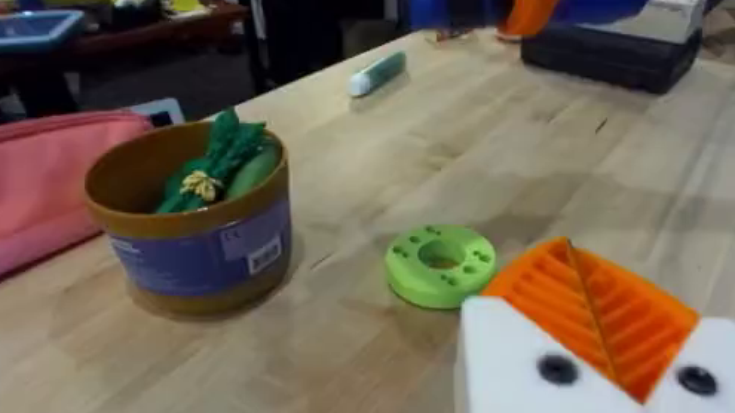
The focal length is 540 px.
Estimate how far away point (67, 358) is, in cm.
36.9
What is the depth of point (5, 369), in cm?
36.2
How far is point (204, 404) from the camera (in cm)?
34.0
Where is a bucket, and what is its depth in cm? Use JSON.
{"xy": [205, 257], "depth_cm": 35.9}
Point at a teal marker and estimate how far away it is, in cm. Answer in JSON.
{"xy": [376, 75], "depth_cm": 75.6}
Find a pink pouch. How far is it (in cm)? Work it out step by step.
Location: (30, 156)
Endpoints: (46, 119), (64, 245)
Size in the image = sqrt((64 - 46)**2 + (245 - 119)**2) = 127 px
Actual size ~ 10.9 cm
Distance = focal length * actual size / size in the image = 540 * 10.9 / 127 = 46.3 cm
